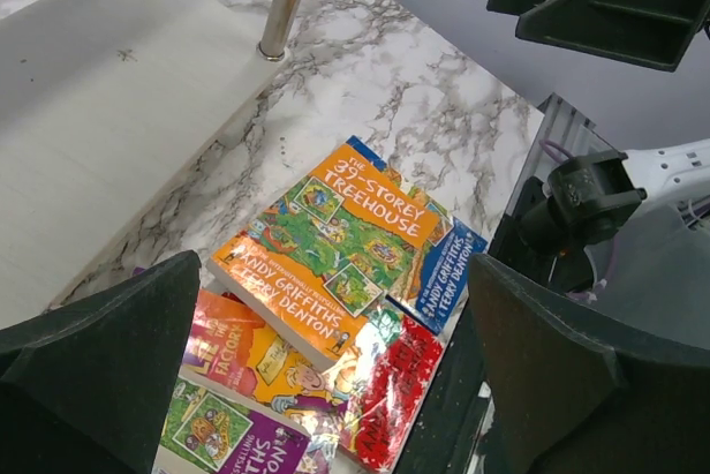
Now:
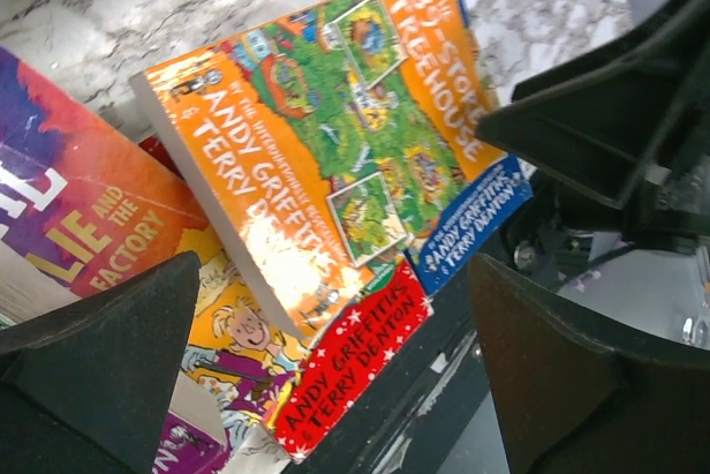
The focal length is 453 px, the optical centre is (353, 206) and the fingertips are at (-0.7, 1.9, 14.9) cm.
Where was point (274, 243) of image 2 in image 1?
[299, 316]
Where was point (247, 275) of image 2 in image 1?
[295, 343]
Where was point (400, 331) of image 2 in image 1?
[425, 364]
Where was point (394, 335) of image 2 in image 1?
[422, 368]
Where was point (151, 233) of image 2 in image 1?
[237, 336]
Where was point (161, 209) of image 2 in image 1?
[239, 322]
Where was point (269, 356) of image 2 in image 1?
[328, 393]
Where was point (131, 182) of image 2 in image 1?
[221, 313]
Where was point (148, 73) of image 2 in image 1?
[212, 257]
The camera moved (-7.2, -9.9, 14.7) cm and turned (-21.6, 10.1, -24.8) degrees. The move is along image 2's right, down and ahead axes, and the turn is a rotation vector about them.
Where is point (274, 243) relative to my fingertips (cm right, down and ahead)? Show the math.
In image 1: (299, 316)
Lens distortion: small
Without the rotation = (299, 316) rotated by (21.6, -10.1, 24.8) degrees = (212, 97)
Disparity in y = 97 − 243 = -146 px
Pixels from centre = 97 − 206 = -109 px
Depth = (focal length × move down − pixels from centre × move ahead) / disparity = (453 × (-9.9) − (-109) × 14.7) / (-146) = (-4484.7 − (-1602.3)) / (-146) = -2882.4 / (-146) = 19.7 cm
Right of the camera = (x − centre x) × depth / focal length = (274 − 353) × 19.7 / 453 = -3.4 cm
Down from the camera = (y − centre y) × depth / focal length = (243 − 206) × 19.7 / 453 = 1.6 cm
Offset = (right, down, depth) − fingertips = (-3.4, 1.6, 19.7) − (-0.7, 1.9, 14.9) = (-2.7, -0.3, 4.8) cm
Between the fingers? no
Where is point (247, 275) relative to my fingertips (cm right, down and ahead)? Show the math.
In image 1: (295, 343)
Lens distortion: small
Without the rotation = (295, 343) rotated by (21.6, -10.1, 24.8) degrees = (199, 120)
Disparity in y = 120 − 275 = -155 px
Pixels from centre = 120 − 206 = -86 px
Depth = (focal length × move down − pixels from centre × move ahead) / disparity = (453 × (-9.9) − (-86) × 14.7) / (-155) = (-4484.7 − (-1264.2)) / (-155) = -3220.5 / (-155) = 20.8 cm
Right of the camera = (x − centre x) × depth / focal length = (247 − 353) × 20.8 / 453 = -4.9 cm
Down from the camera = (y − centre y) × depth / focal length = (275 − 206) × 20.8 / 453 = 3.2 cm
Offset = (right, down, depth) − fingertips = (-4.9, 3.2, 20.8) − (-0.7, 1.9, 14.9) = (-4.2, 1.3, 5.9) cm
Between the fingers? no
